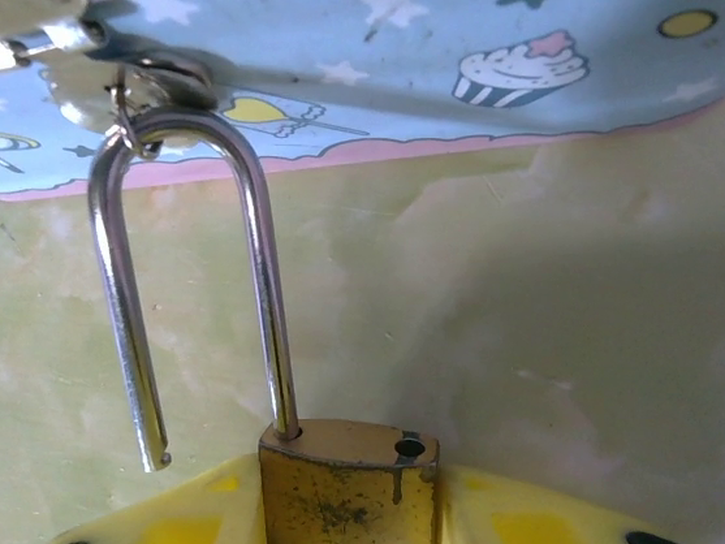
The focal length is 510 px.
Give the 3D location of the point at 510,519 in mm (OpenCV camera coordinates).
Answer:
(21, 35, 71)

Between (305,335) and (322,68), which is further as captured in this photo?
(305,335)

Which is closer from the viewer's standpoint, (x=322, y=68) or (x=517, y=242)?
(x=322, y=68)

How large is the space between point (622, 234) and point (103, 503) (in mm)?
124

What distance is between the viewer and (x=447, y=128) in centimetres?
8.5

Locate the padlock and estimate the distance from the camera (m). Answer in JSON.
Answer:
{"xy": [346, 519], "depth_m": 0.077}

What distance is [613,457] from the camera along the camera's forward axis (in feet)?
0.282

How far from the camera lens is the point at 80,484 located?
0.116 meters

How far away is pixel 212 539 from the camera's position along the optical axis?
68 millimetres

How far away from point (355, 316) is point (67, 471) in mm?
82

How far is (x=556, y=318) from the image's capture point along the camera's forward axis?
0.297 feet

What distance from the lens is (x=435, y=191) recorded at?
98mm

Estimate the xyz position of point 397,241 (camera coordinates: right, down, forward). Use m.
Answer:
(0.007, -0.006, 0.100)

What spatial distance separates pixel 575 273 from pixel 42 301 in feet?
0.403

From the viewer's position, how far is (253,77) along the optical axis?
0.208 feet

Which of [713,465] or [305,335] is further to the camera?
[305,335]

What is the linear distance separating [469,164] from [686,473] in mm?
64

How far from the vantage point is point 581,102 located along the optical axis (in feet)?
0.251
